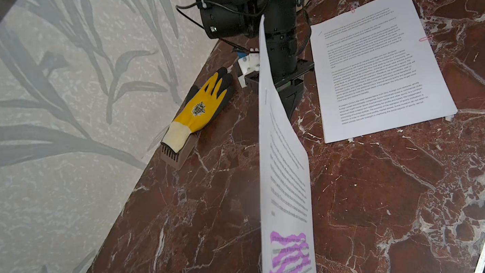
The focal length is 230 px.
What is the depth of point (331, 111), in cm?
46.7
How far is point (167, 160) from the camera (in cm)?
61.4
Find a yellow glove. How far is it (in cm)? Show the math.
Pixel: (213, 96)
Opposite edges: (168, 146), (231, 76)
Size in the image = √((231 - 168)² + (146 - 76)²) = 94 px
Actual size ≈ 23.2 cm
Depth = focal length · actual size / size in the image = 230 · 23.2 / 94 = 56.8 cm
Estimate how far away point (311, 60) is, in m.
0.533
